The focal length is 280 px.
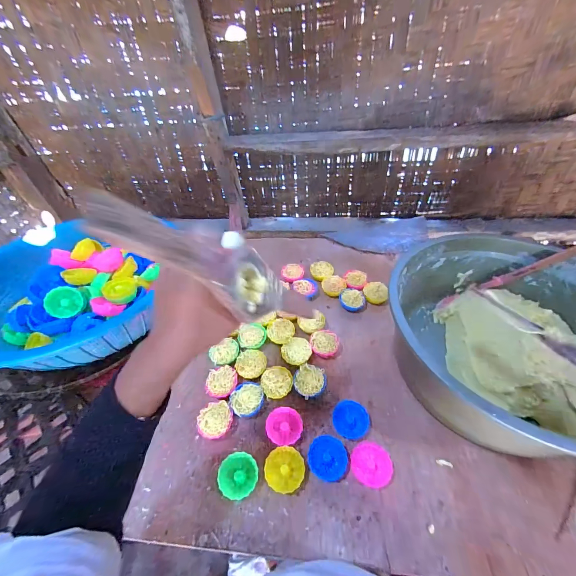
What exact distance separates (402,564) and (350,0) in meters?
1.08

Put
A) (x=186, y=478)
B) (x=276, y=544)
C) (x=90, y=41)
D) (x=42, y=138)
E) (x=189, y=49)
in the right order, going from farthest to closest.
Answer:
(x=42, y=138) > (x=90, y=41) > (x=189, y=49) > (x=186, y=478) > (x=276, y=544)

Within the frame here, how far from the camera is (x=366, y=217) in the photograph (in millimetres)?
971

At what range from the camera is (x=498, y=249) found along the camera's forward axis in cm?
58.0

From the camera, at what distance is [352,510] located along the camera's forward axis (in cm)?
40.9

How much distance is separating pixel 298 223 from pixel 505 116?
2.068 ft

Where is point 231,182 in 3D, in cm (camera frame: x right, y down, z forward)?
(-17.7, -33.0, 86.5)

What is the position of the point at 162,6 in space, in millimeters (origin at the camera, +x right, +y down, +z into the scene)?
(-308, -688, 679)

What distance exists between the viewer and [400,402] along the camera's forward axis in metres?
0.52

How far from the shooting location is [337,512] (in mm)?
409

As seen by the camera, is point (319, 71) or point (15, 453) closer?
point (15, 453)

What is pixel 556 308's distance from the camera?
55.7cm

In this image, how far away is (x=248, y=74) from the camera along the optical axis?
30.18 inches

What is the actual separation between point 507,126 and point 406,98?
0.27 m

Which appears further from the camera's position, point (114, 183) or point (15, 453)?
point (114, 183)

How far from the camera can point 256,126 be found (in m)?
0.84

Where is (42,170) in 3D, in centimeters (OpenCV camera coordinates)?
(-80.3, -38.5, 90.8)

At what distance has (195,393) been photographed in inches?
21.23

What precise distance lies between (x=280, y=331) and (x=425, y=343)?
0.32 meters

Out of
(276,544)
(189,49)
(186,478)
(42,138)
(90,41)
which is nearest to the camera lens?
(276,544)

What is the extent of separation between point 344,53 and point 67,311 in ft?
2.91

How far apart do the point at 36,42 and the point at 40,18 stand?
0.186 feet

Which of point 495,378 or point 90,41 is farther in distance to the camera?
point 90,41
